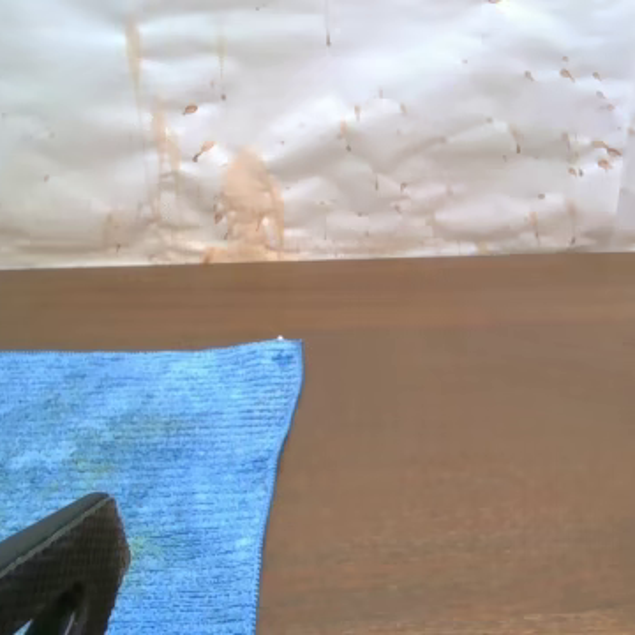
Find the distance between the cloth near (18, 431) and the camera. (in mm) No need to be exact. Reply in plain English. The cloth sits about 376 mm away.
What's the horizontal offset of the cloth from the tool tip in this view (mm)? No need to be exact. Reply in plain English. I'd say 257 mm to the left.
